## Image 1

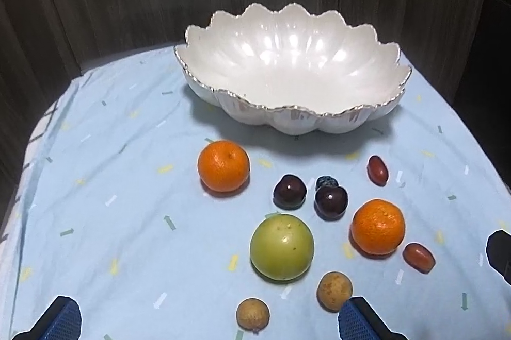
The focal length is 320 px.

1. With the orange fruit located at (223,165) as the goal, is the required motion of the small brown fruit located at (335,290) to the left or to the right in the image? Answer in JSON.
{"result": "left"}
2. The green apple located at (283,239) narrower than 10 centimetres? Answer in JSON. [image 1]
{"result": true}
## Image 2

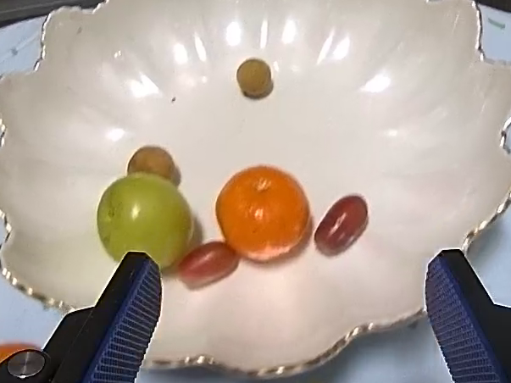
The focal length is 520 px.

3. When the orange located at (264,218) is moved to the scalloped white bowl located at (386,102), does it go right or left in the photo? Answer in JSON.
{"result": "right"}
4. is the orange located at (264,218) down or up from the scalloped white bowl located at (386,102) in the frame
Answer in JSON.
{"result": "down"}
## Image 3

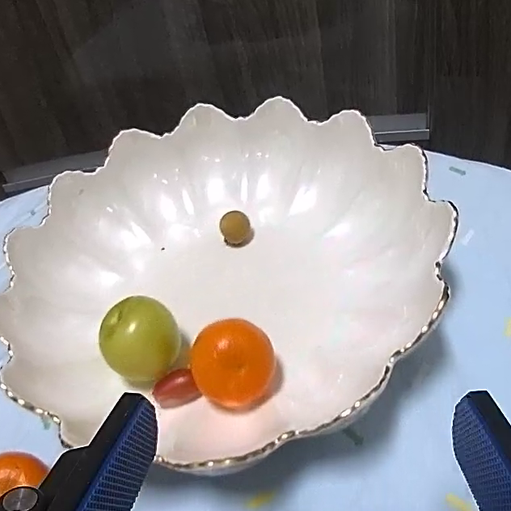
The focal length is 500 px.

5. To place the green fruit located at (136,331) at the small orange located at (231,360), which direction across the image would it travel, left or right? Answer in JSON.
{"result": "right"}
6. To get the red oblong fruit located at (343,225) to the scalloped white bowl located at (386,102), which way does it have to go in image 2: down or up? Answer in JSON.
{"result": "up"}
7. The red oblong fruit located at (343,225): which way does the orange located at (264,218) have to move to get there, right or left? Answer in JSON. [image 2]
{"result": "right"}
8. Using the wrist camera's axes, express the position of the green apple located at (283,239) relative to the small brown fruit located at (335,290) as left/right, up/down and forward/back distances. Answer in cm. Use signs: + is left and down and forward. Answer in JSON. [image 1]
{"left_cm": 3.7, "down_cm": -3.6, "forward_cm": 0.8}
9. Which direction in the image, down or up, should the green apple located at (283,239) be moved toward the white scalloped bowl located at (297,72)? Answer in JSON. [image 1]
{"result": "up"}
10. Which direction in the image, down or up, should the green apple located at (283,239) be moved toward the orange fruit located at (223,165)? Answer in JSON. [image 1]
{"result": "up"}
